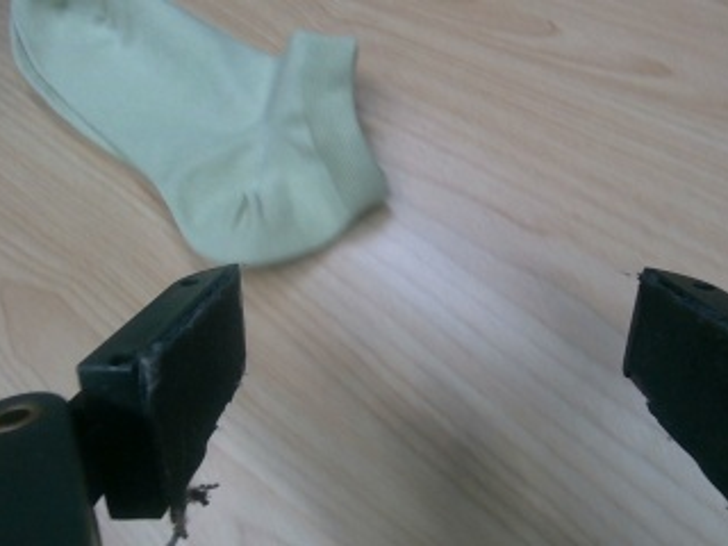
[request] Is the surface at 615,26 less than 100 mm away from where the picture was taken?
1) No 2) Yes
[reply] 1)
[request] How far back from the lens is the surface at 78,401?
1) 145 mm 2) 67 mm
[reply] 2)
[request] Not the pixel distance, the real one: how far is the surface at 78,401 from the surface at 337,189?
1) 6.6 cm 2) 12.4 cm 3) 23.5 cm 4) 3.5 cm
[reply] 2)
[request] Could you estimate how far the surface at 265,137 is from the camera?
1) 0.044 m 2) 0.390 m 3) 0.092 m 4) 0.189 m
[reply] 4)
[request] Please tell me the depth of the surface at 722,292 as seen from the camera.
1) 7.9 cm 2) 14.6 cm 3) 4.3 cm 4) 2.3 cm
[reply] 1)
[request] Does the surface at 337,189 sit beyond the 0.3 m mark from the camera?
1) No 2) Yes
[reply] 1)
